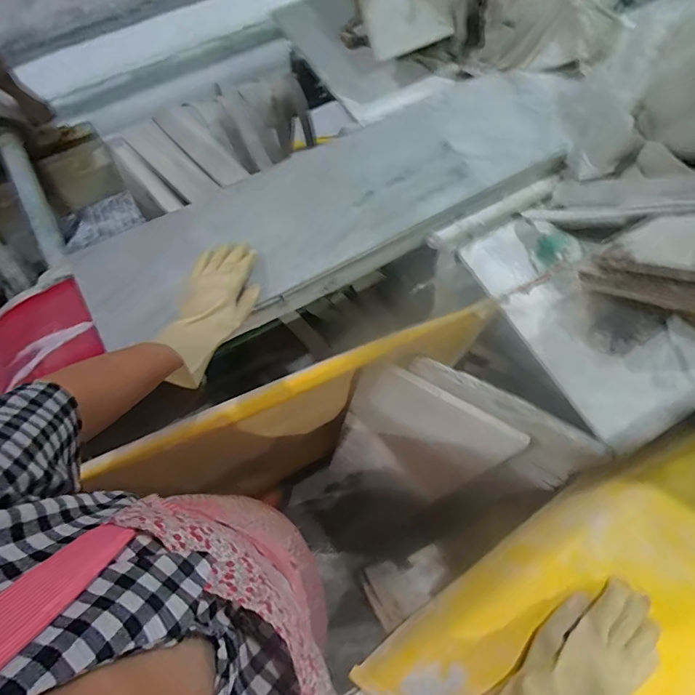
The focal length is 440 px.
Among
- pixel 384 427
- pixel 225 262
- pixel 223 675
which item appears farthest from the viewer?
pixel 384 427

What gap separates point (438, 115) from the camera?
0.73 metres

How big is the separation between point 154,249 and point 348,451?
0.65 metres

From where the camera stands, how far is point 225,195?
0.67 m

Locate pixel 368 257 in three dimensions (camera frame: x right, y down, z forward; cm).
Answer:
(3.2, -13.8, 66.7)

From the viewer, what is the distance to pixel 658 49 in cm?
62.9

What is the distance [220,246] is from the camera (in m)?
0.63

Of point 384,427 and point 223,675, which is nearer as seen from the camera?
point 223,675

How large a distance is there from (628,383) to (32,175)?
4.248 ft

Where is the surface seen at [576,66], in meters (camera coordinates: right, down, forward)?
(0.407, -0.500, 0.774)

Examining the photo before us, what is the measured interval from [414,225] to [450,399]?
0.914 ft

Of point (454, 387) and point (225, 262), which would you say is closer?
point (225, 262)

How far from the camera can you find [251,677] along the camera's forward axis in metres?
0.25

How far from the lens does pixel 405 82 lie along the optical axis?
0.89m

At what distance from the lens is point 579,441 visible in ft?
2.01

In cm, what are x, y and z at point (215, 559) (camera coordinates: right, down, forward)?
(-8.3, 13.3, 27.2)

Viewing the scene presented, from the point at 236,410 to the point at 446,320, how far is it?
1.084 ft

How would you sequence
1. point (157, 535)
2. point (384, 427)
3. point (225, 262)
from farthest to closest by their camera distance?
1. point (384, 427)
2. point (225, 262)
3. point (157, 535)

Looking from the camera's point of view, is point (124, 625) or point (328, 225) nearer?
point (124, 625)

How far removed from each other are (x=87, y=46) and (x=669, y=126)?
87.84 inches

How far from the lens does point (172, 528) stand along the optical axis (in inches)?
10.38

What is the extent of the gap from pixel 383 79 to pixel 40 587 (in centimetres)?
95.4

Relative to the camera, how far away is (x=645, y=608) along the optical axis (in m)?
0.48
